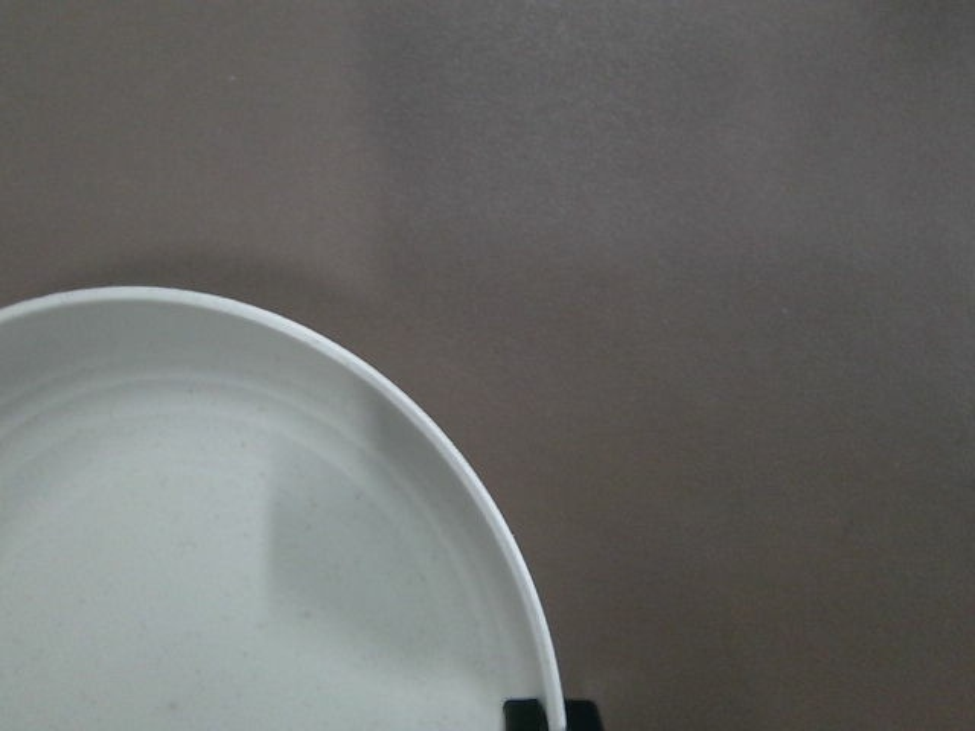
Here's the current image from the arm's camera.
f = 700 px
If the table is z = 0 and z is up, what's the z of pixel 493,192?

It's 0 mm up.

